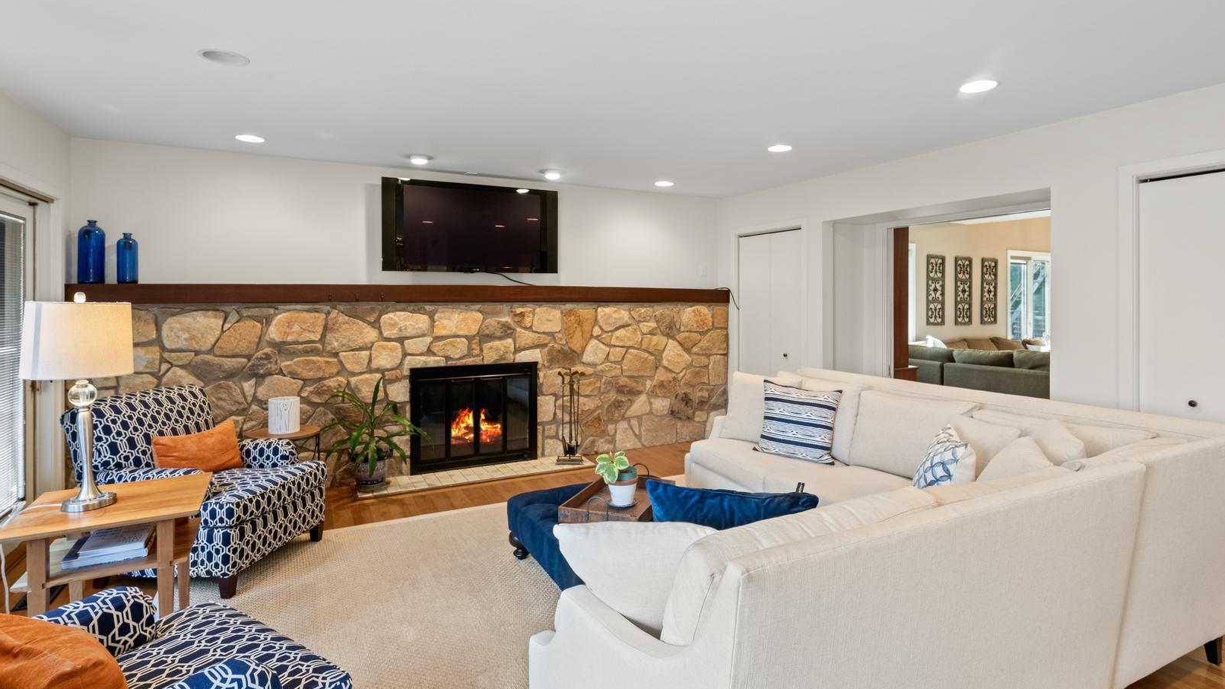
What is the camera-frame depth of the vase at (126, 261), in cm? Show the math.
Edge pixels: (127, 232), (126, 283)
Real size parallel to the image plane ~ 33.2 cm
Apparent size = sqrt((127 - 126)**2 + (283 - 232)**2) = 51 px
Focal length ~ 610 px
Distance = focal length * real size / apparent size = 610 * 33.2 / 51 = 397.1 cm
